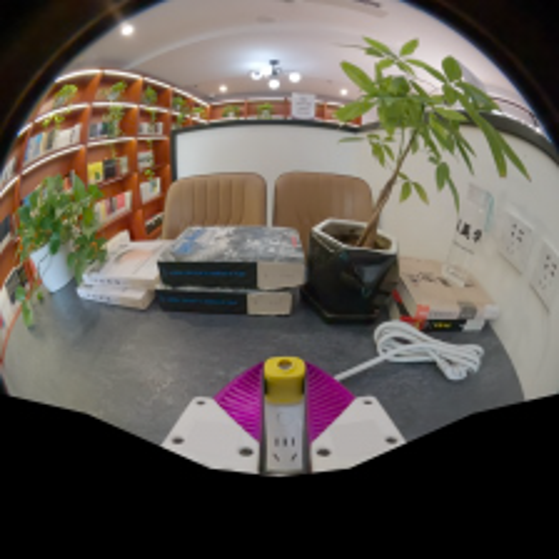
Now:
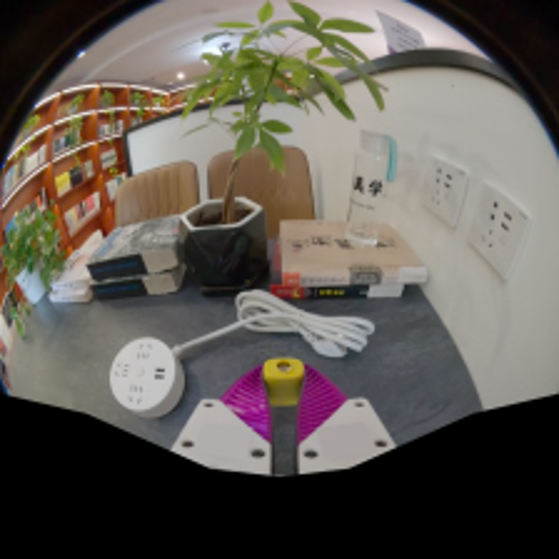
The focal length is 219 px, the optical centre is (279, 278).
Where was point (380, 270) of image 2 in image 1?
[476, 307]
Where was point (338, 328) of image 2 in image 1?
[467, 353]
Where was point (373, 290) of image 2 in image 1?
[468, 324]
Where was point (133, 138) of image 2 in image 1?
[181, 140]
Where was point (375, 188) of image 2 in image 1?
[477, 236]
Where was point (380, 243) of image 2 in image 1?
[466, 283]
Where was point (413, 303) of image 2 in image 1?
[488, 335]
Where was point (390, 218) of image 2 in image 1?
[465, 261]
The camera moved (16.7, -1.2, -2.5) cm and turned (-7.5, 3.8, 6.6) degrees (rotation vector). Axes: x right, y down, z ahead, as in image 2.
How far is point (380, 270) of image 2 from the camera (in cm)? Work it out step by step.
Match in image 1: (476, 307)
Lens distortion: too large to triangulate
Depth ≈ 29.3 cm
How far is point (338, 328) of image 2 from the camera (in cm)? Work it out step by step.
Match in image 1: (467, 353)
Lens distortion: too large to triangulate
Depth ≈ 22.8 cm
